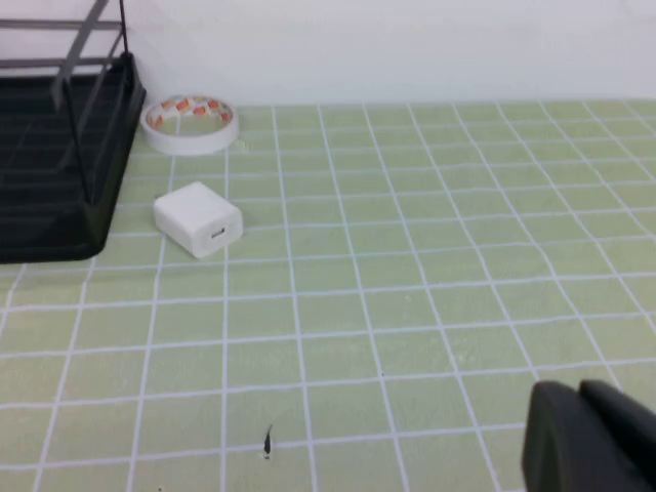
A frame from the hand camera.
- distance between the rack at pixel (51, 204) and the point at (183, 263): 10.3cm
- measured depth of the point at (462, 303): 44.8cm
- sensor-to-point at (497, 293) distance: 45.8cm
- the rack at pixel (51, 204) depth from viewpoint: 45.4cm
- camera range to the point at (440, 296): 45.2cm
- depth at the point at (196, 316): 42.5cm
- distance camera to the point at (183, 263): 46.4cm
